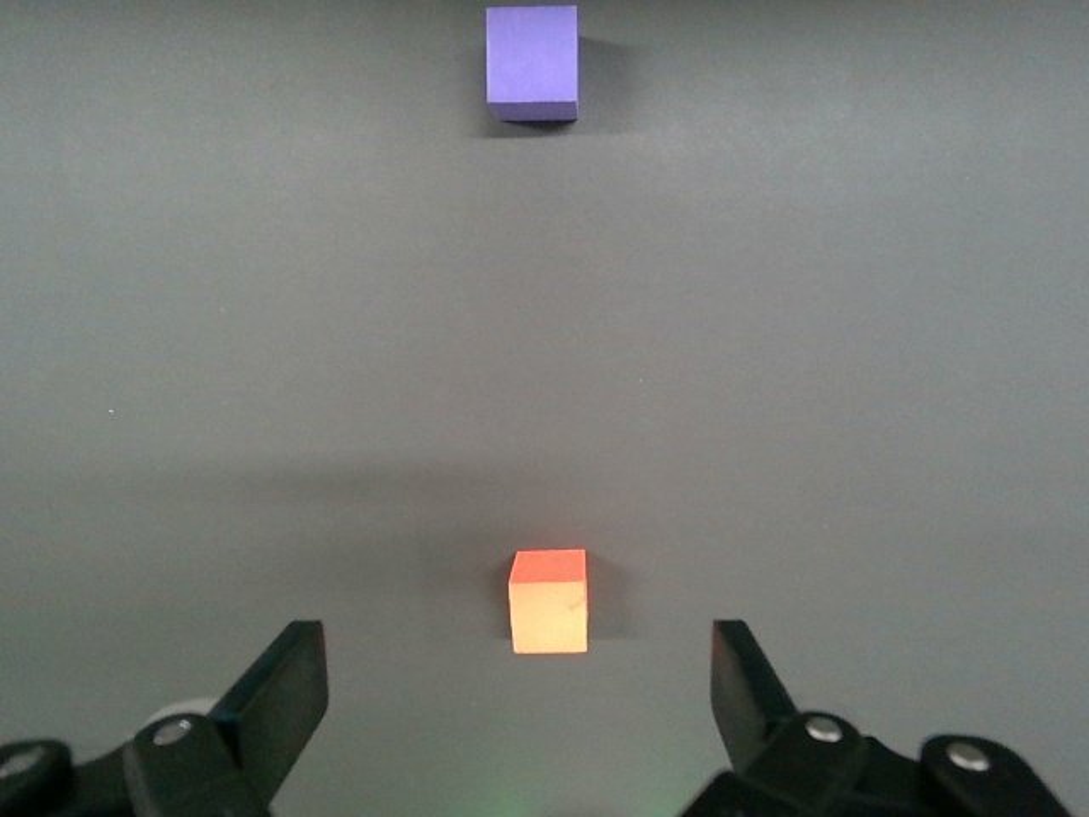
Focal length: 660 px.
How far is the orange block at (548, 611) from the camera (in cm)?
54.4
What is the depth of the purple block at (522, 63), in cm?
45.5
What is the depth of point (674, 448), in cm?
55.5
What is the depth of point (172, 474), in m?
0.59
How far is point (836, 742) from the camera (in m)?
0.10
